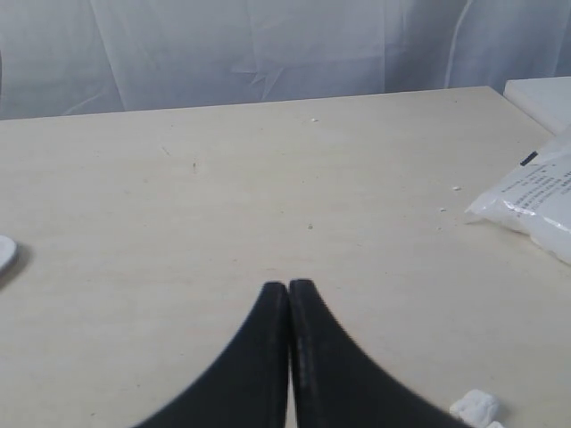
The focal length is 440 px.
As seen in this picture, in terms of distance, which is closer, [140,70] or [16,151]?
[16,151]

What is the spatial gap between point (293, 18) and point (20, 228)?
0.50 metres

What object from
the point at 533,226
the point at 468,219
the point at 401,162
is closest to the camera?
the point at 533,226

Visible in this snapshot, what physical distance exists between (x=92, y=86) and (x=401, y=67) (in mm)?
543

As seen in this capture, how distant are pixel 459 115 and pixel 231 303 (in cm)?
42.4

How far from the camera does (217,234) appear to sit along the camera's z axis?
1.355 ft

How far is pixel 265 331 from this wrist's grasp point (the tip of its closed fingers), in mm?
32

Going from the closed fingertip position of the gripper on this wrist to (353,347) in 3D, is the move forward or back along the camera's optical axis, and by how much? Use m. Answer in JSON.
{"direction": "back", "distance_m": 0.037}

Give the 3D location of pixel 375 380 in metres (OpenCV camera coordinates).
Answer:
(0.015, 0.030, 0.071)

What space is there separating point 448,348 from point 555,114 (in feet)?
1.31

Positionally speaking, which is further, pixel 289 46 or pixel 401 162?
pixel 289 46

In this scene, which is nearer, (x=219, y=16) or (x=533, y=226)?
(x=533, y=226)

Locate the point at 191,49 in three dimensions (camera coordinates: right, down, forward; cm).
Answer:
(-15.6, -24.4, 74.2)

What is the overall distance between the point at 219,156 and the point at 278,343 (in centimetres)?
46.5

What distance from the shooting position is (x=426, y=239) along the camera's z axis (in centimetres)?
39.3

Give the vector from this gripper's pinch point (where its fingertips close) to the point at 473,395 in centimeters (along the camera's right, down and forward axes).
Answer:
(11.2, 8.7, 14.7)

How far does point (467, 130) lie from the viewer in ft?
1.84

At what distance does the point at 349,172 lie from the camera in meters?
0.49

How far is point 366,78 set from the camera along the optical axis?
2.495 feet

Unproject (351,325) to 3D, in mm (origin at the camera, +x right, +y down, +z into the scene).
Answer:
(49, 95, 320)

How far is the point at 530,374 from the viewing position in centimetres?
28.3

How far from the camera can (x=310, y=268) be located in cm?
36.9

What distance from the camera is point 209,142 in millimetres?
570

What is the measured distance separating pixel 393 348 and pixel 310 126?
354mm

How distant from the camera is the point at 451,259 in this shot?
1.217ft

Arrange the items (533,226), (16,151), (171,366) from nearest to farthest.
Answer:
(171,366), (533,226), (16,151)

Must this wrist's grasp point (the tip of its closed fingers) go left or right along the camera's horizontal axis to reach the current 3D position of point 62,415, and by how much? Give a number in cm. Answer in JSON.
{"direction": "left", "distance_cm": 13.9}
